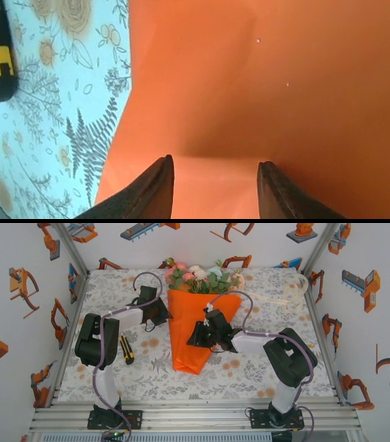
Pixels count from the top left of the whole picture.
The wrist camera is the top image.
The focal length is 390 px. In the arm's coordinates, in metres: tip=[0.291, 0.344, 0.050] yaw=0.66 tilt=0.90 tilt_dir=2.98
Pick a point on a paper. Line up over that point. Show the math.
Paper: at (345, 32)
Where the gripper would land: (237, 158)
Gap right in the picture ~ 0.038 m
Gap up in the picture ~ 0.051 m
Picture right, in the arm's axes = (cos(yaw), sin(yaw)) = (cos(0.66), sin(0.66)) = (0.790, 0.613)
Picture up, in the arm's axes = (-sin(yaw), cos(yaw)) = (-0.613, 0.790)
Move = gap right * picture right + gap up * picture up = 0.038 * (0.790, 0.613) + 0.051 * (-0.613, 0.790) = (-0.001, 0.064) m
Goal = tip + move = (0.291, 0.344) + (-0.001, 0.064) = (0.290, 0.408) m
Distance to move = sqrt((-0.001)**2 + 0.064**2) = 0.064 m
Lined up before moving (within 0.02 m)? 0.064 >= 0.02, so no
